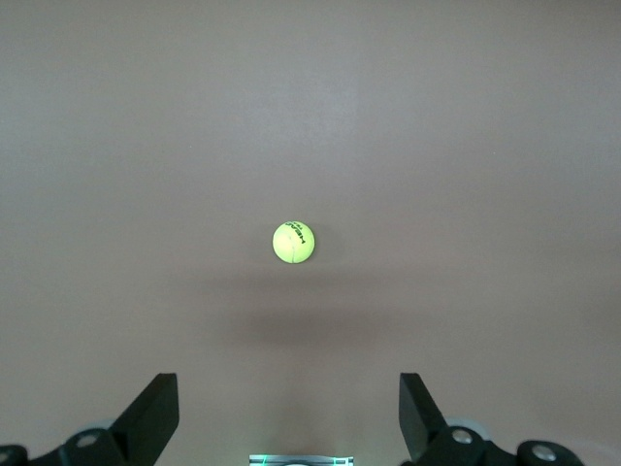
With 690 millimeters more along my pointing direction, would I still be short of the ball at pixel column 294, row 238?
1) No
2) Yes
1
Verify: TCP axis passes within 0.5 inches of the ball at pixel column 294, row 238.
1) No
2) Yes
1
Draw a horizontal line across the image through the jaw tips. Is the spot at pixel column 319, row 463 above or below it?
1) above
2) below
2
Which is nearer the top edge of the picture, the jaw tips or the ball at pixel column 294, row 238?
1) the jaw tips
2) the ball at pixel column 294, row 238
2
